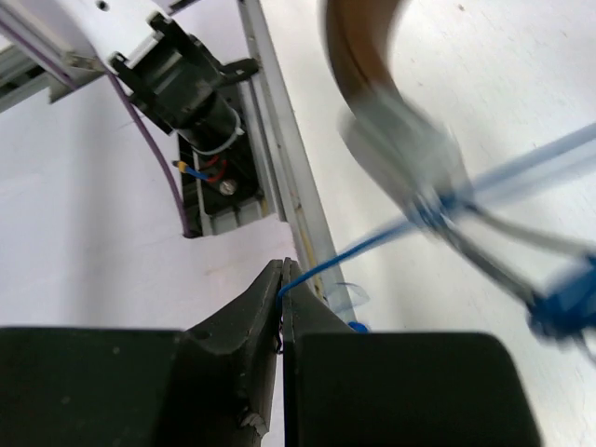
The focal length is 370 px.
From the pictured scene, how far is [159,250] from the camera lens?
413mm

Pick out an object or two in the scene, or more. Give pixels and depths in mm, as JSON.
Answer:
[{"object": "blurred ear cup", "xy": [396, 134], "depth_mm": 77}]

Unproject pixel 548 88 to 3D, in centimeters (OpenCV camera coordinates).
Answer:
(22.2, -12.5, 31.9)

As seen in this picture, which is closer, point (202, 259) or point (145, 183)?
point (202, 259)

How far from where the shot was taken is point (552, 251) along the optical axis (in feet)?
0.891

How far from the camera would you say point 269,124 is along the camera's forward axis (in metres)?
0.437

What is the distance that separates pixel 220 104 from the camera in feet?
1.244

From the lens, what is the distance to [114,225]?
456 millimetres

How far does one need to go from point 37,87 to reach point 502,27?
76.3cm

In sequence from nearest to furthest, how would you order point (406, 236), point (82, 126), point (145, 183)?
1. point (406, 236)
2. point (145, 183)
3. point (82, 126)

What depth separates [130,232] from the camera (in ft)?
1.447

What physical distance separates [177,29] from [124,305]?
286 millimetres

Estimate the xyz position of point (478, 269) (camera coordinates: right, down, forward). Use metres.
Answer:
(0.140, 0.032, 0.282)

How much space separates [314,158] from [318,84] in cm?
10.0

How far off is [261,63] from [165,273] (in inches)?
11.73

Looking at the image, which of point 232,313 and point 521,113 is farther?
point 521,113

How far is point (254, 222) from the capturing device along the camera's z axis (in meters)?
0.379

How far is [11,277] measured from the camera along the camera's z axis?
491 millimetres
